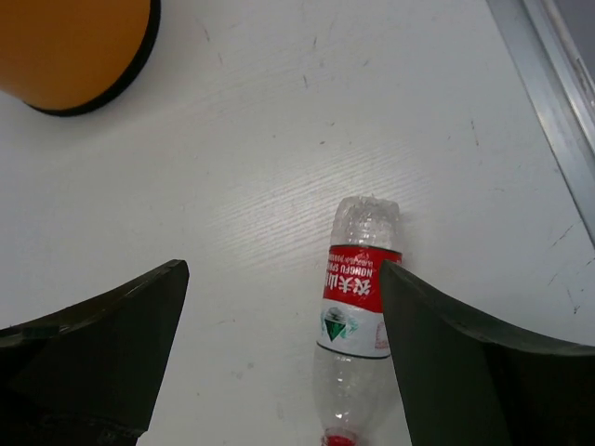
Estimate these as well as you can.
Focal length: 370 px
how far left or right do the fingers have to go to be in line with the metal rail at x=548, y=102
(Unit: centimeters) My estimate is 24 cm to the right.
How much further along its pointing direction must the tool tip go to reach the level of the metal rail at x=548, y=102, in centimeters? I'd say 22 cm.
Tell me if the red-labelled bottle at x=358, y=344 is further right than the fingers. Yes.
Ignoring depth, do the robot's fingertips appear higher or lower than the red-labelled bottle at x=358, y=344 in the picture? The robot's fingertips are higher in the picture.
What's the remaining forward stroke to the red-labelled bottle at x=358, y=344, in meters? About 0.03 m.
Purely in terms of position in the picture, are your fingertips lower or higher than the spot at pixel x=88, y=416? In the picture, the fingertips appear higher than the spot at pixel x=88, y=416.
